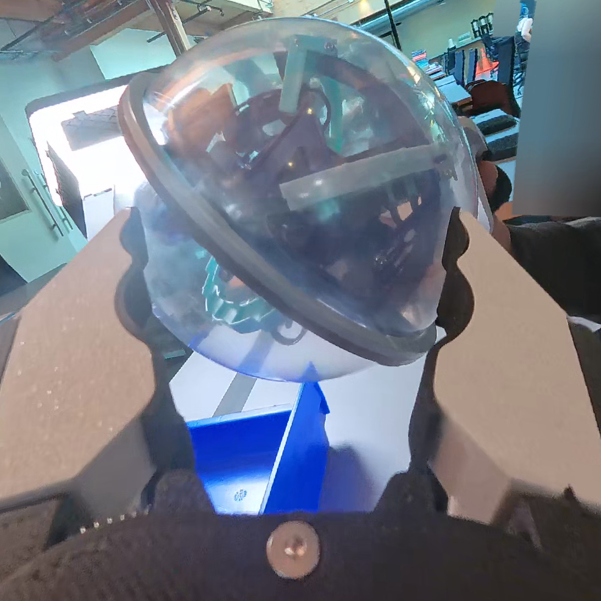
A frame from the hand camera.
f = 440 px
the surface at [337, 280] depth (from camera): 127 mm.
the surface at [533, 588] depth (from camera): 52 mm.
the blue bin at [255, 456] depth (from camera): 542 mm.
